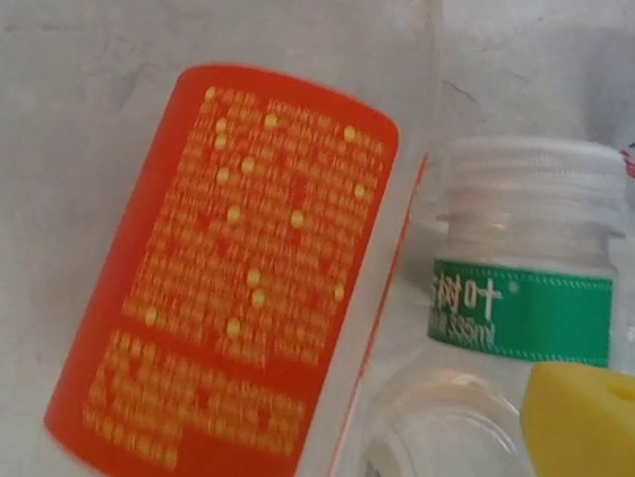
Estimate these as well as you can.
When passing the green label at (531, 316) over to the orange label at (195, 373), does the object travel leftward in the photo?
A) no B) yes
B
If I'm looking into the lens and want the orange label at (195, 373) moved next to the green label at (531, 316), do I move it to my right or left?
A) right B) left
B
